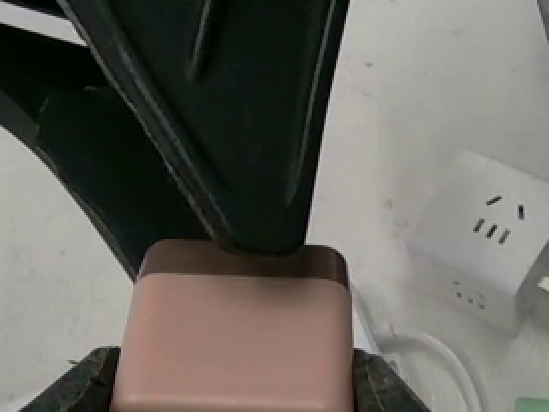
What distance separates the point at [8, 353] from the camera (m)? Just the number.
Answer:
0.470
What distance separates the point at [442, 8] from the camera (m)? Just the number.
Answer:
0.506
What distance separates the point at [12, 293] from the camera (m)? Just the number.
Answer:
0.490
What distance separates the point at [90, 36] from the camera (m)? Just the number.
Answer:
0.140
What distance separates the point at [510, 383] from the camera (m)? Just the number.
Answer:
0.381
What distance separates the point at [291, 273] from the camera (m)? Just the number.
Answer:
0.144
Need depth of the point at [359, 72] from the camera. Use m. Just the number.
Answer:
0.500
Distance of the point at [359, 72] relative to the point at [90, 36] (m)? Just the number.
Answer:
0.374
